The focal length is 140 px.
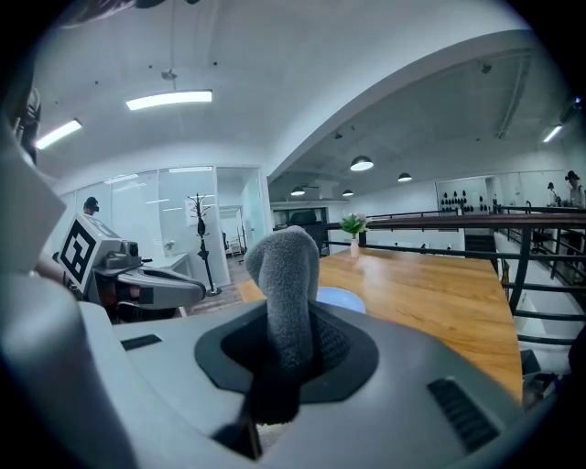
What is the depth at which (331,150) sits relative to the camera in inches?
147.74

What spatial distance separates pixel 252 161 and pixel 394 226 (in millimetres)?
2855

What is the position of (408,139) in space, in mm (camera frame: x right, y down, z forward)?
(3148, -2539, 2689)

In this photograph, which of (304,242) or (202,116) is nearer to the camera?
(304,242)

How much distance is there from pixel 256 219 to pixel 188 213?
1.57 m

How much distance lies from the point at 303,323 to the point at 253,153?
3.30 metres

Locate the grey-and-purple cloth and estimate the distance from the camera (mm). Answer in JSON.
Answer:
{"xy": [286, 276], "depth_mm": 89}

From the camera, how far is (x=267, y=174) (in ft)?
9.51

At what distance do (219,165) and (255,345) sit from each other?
306.6 centimetres

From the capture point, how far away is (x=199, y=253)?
81.10 inches

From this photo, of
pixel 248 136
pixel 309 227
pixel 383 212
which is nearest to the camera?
pixel 309 227

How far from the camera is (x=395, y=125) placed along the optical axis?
2345 millimetres

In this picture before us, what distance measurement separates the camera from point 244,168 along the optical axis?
2.67 m

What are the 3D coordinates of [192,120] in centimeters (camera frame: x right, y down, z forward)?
(-203.1, -224.8, 193.2)

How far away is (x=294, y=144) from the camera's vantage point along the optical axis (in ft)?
6.31

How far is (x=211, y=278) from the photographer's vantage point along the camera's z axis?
2379 millimetres

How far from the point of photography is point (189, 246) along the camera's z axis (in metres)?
2.18
